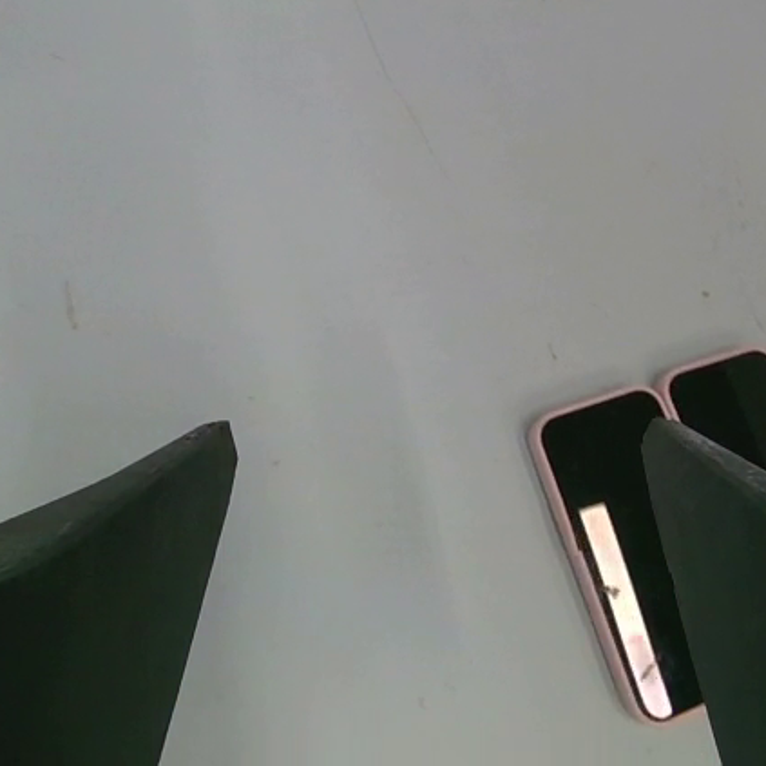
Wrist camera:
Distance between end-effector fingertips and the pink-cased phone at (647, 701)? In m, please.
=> Something like 0.243 m.
